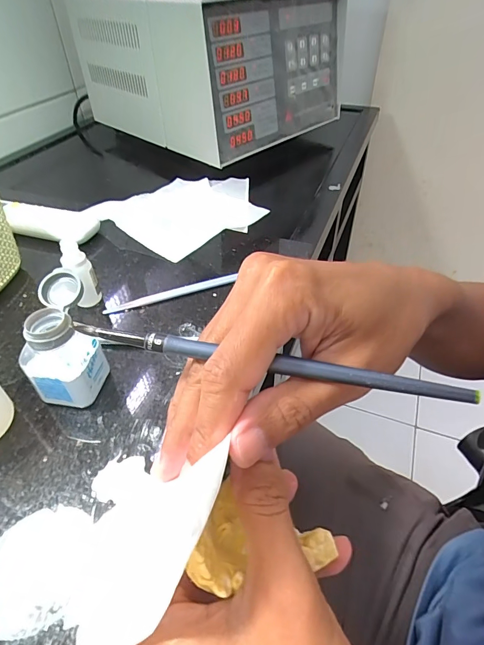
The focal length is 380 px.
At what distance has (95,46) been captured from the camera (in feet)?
1.995

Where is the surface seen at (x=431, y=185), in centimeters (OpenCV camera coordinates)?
(52.5, -38.0, 105.1)

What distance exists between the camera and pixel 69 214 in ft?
1.476

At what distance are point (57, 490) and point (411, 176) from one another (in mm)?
1103

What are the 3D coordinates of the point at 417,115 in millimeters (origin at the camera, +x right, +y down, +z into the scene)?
(394, -467, 849)

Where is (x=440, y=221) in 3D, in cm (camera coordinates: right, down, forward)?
(59.4, -30.4, 113.6)

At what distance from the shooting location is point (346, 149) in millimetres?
772

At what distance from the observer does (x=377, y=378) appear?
0.471ft

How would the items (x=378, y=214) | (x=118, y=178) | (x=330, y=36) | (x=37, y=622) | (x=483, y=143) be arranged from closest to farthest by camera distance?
(x=37, y=622) < (x=330, y=36) < (x=118, y=178) < (x=483, y=143) < (x=378, y=214)

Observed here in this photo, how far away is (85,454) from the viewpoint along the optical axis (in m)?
0.252

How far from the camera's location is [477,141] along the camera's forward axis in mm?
923

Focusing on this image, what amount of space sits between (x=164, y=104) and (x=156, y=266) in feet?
1.033

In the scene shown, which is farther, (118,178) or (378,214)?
(378,214)

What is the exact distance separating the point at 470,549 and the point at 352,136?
746mm

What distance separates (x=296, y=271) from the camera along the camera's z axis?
147 millimetres

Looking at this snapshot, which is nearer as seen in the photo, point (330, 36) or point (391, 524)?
point (391, 524)

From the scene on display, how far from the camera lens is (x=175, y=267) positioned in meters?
0.398

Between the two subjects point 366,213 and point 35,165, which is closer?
point 35,165

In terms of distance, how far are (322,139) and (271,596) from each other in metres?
0.781

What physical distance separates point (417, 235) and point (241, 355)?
1210 millimetres

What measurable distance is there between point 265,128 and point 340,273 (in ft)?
1.779

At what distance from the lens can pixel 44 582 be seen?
20.2 cm

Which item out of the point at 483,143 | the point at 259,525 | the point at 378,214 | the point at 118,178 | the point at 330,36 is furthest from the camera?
the point at 378,214
